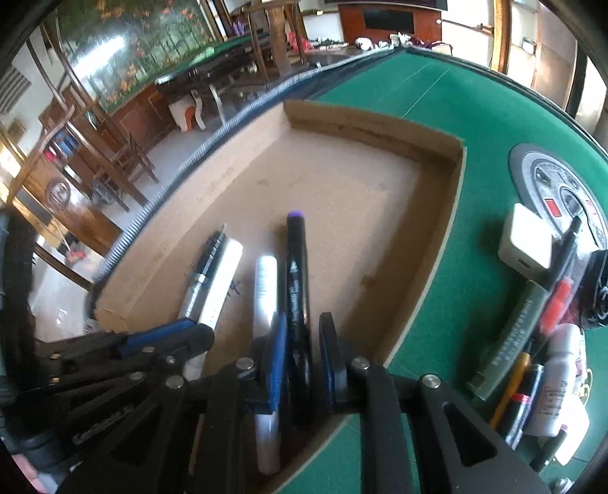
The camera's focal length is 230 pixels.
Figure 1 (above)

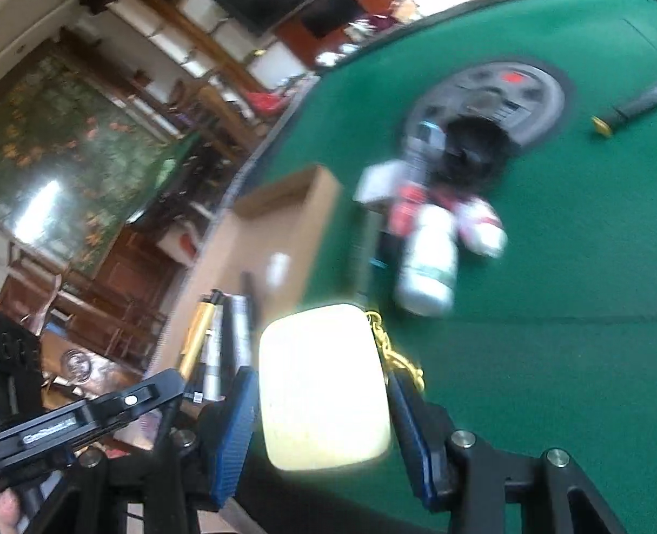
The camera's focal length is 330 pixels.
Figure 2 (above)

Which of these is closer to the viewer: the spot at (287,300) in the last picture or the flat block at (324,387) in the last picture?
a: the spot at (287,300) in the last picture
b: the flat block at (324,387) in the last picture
b
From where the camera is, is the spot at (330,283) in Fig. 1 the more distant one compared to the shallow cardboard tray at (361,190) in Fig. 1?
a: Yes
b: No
b
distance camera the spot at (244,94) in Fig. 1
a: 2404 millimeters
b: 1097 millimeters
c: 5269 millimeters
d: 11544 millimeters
b
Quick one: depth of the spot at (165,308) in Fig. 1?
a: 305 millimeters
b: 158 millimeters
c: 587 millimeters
b
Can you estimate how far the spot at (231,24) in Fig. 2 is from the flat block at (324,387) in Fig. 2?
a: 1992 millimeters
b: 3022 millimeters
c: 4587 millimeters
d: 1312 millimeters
b
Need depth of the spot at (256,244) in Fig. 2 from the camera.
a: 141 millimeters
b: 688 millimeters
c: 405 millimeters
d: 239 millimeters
c
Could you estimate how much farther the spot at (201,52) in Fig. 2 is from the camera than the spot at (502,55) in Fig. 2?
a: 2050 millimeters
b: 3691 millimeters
a
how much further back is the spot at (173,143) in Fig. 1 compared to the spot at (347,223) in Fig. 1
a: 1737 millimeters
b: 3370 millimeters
a
